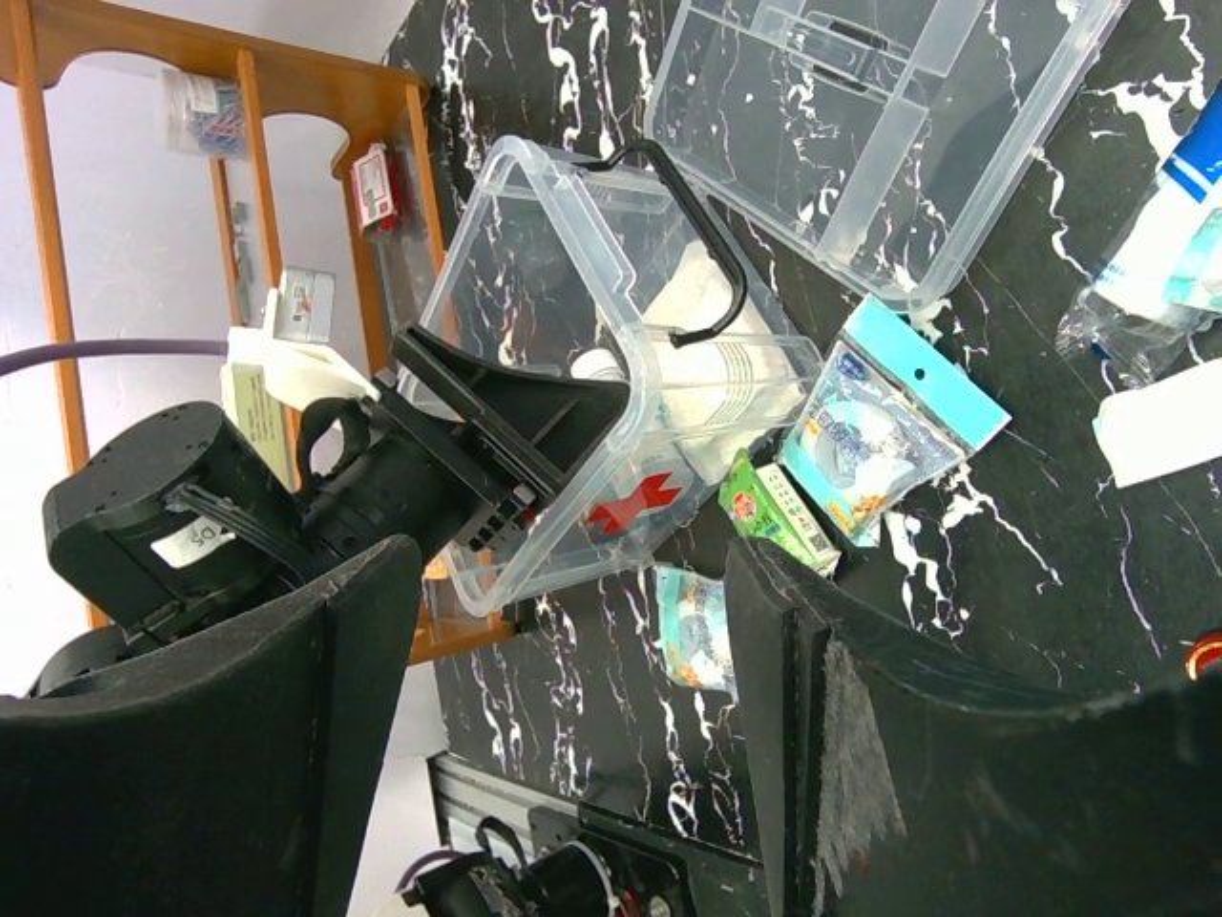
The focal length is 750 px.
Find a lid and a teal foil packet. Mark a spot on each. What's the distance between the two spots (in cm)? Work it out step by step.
Lid: pixel (867, 128), depth ≈ 33.5 cm
Teal foil packet: pixel (892, 415), depth ≈ 32.2 cm
Offset in the image plane ≈ 13.0 cm
Depth offset = 33.5 − 32.2 = 1.3 cm
Straight-line distance = √(offset in the image plane² + depth offset²) = √(13.0² + 1.3²) = 13.1 cm
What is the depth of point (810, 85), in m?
0.354
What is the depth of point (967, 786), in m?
0.055
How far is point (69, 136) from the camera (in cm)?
69.5
